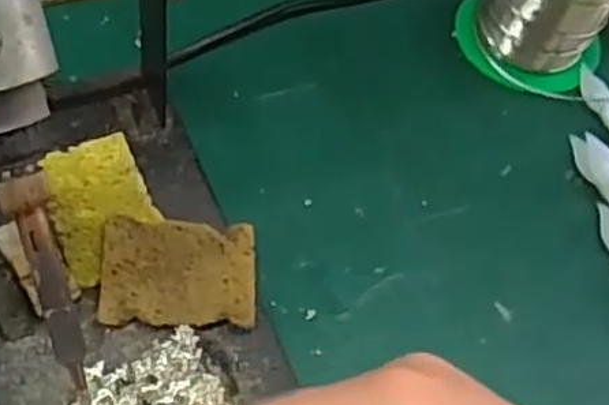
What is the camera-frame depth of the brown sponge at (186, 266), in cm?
30.1
